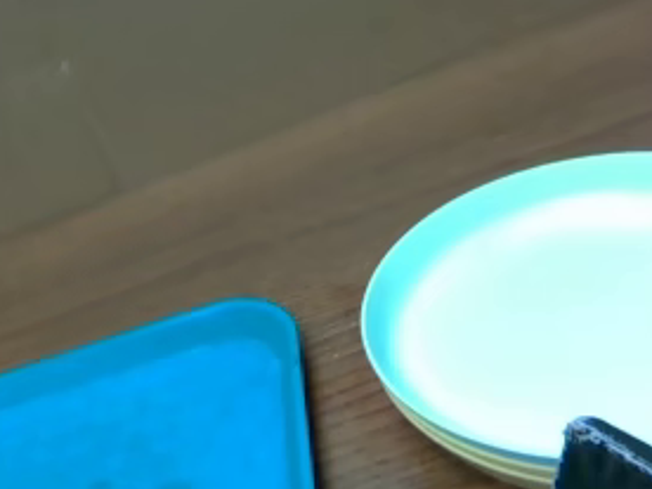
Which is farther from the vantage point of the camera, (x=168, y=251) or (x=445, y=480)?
(x=168, y=251)

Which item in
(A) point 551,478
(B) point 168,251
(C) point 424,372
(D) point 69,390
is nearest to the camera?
(A) point 551,478

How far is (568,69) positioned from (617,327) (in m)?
0.252

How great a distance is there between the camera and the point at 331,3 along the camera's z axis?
57.4cm

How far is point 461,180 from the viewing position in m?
0.477

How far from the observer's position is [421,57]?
60.4 centimetres

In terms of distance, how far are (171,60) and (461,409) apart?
371 mm

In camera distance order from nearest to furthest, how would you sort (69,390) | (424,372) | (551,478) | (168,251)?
(551,478), (424,372), (69,390), (168,251)

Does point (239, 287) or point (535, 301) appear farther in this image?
point (239, 287)

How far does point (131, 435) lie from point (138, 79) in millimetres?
308

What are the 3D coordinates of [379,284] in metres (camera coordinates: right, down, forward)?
(0.023, 0.018, 0.378)

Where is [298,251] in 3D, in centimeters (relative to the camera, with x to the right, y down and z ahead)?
(-1.8, 0.4, 47.6)

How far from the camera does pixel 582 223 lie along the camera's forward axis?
1.305 feet

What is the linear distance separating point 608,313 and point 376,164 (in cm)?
21.2

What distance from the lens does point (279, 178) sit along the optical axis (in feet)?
1.847

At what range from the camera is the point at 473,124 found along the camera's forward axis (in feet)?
1.730

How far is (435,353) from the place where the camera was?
1.191 ft

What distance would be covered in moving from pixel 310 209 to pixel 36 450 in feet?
0.742

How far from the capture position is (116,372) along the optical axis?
1.432 ft

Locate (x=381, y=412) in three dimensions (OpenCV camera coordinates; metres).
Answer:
(0.022, 0.073, 0.353)

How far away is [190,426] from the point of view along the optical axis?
0.381 m

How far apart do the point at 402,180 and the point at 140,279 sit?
0.185m

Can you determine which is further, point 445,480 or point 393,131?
point 393,131
